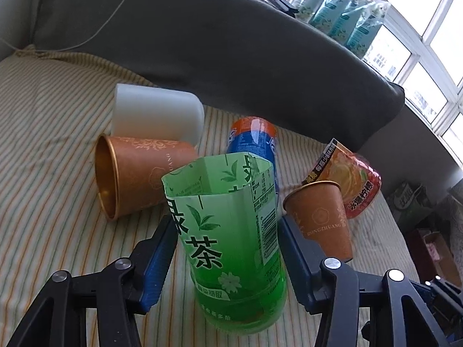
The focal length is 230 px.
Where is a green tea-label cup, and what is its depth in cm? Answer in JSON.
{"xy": [232, 241], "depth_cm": 10.2}
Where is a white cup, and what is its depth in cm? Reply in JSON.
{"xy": [157, 112], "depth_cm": 20.6}
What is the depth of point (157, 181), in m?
0.170
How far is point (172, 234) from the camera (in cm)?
10.8
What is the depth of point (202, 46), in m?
0.356
